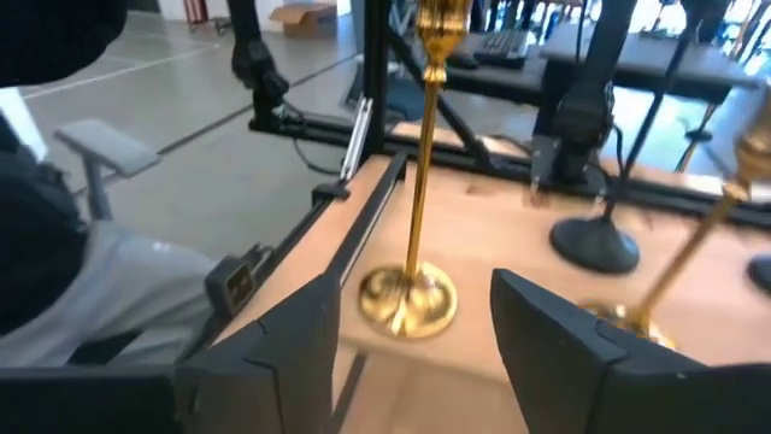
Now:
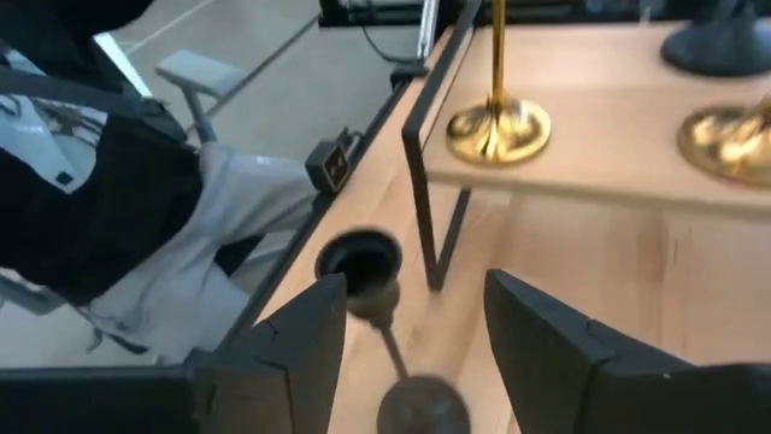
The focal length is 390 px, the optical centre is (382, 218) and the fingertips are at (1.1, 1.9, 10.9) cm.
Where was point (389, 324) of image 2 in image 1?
out of view
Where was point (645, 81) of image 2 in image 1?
[538, 263]
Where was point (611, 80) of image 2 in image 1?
[510, 257]
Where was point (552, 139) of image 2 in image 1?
[456, 318]
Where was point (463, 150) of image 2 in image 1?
[371, 310]
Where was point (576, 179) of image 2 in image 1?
[478, 363]
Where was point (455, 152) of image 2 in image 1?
[365, 312]
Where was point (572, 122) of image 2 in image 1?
[476, 298]
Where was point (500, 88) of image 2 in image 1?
[414, 264]
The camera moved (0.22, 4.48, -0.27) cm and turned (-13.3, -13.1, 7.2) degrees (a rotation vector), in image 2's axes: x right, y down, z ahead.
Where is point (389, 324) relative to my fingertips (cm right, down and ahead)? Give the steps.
Match in image 1: out of view, so can't triangulate
Depth ≈ 16.7 cm
Right of the camera = (x - centre x) * depth / focal length = (389 - 382) * 16.7 / 390 = 0.3 cm
Down from the camera = (y - centre y) * depth / focal length = (324 - 218) * 16.7 / 390 = 4.5 cm
Offset = (right, down, depth) - fingertips = (0.3, 4.5, 16.7) - (1.1, 1.9, 10.9) = (-0.8, 2.6, 5.8) cm
If I closed now, would that point be between the fingertips? no
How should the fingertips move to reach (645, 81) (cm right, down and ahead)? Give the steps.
Match in image 1: (538, 263)
Lens distortion: small
With the camera's turn undone = (538, 263) rotated by (13.3, 13.1, -7.2) degrees = (655, 143)
Disparity in y = 143 - 81 = 62 px
Pixels from centre = 143 - 218 = -75 px
Depth = (focal length * move down - pixels from centre * move ahead) / disparity = (390 * 4.48 - (-75) * (-0.27)) / 62 = (1747.2 - 20.25) / 62 = 1726.95 / 62 = 27.9 cm
Right of the camera ≈ 19.1 cm
Down from the camera ≈ -10.0 cm
Offset = (right, down, depth) - fingertips = (19.1, -10.0, 27.9) - (1.1, 1.9, 10.9) = (18.0, -11.9, 17.0) cm
If I closed now, would that point be between the fingertips? no
